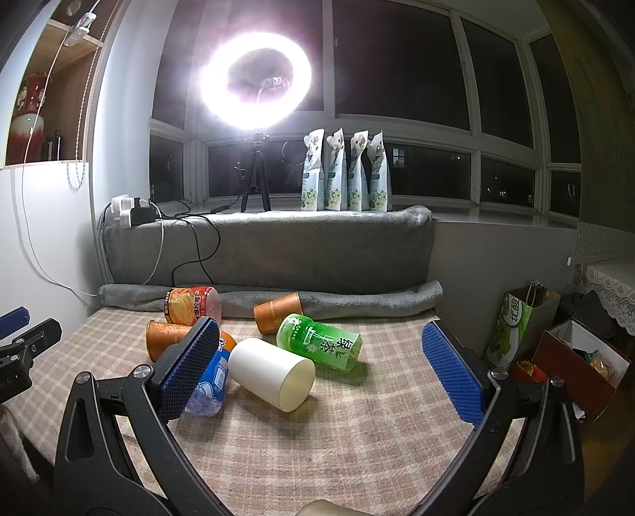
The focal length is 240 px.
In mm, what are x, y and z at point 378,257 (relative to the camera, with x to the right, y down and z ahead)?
(122, 11, 489)

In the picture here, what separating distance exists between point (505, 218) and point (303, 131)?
1317 millimetres

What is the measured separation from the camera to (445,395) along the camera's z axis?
0.812 ft

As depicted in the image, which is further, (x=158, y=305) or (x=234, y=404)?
(x=158, y=305)

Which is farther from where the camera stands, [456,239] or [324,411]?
[456,239]

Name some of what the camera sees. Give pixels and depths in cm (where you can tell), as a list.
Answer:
- orange-print can [191, 304]: 37.7 cm
- gold-orange cup [167, 337]: 29.7 cm
- green tea bottle [320, 343]: 31.6 cm
- blue water bottle [208, 381]
- grey cushion [270, 254]: 48.3 cm
- box [572, 353]

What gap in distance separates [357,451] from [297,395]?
0.098 meters

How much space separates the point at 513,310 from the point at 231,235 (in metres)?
0.718

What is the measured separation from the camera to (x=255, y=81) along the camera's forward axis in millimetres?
505

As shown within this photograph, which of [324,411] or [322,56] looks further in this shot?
[322,56]

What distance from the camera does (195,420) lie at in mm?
214

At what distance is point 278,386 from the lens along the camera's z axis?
0.227m

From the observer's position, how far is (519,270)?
1.688ft

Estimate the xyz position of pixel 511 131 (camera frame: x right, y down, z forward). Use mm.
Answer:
(1261, -785, 1084)

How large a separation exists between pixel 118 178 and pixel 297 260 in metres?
0.624

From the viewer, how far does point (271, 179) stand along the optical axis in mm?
1216

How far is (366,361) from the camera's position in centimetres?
34.1

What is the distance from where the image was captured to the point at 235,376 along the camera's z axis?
0.262 metres
